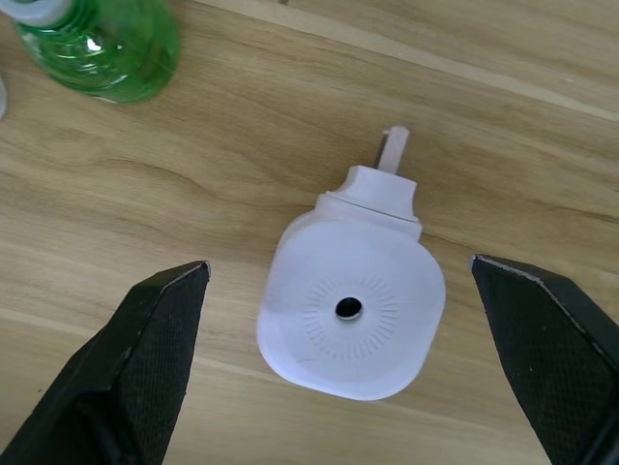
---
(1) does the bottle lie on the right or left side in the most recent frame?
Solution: left
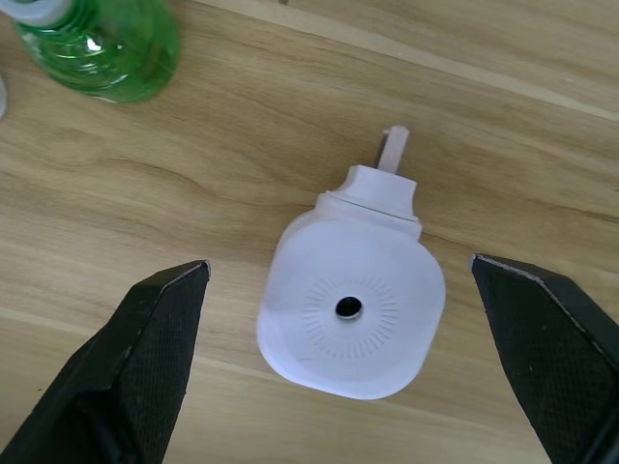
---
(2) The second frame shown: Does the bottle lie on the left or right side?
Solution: left
